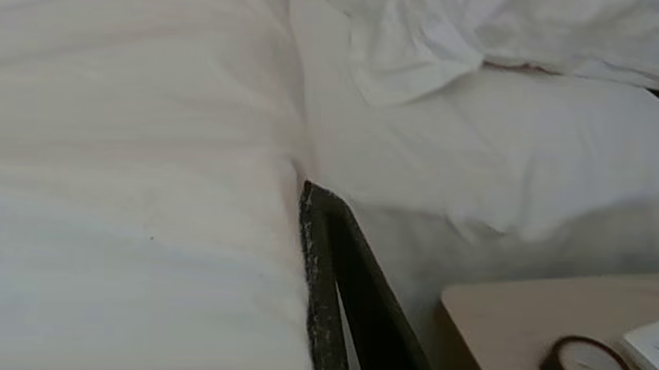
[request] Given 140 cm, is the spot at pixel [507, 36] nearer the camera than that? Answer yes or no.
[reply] Yes
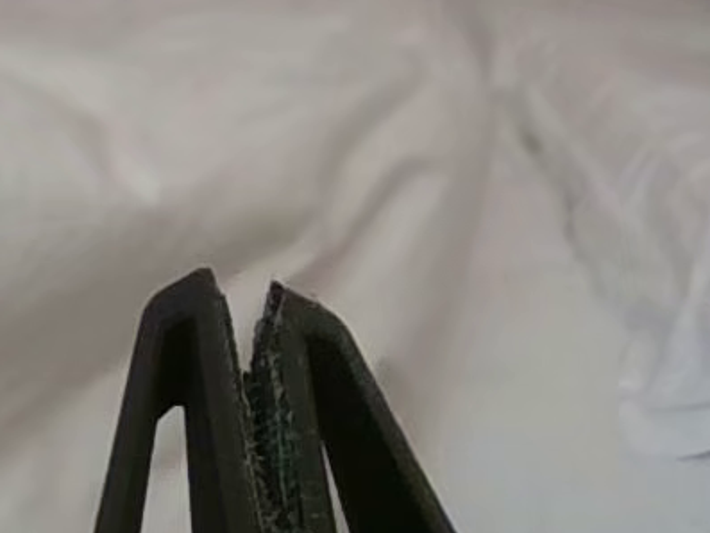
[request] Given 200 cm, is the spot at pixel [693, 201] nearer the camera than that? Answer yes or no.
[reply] Yes
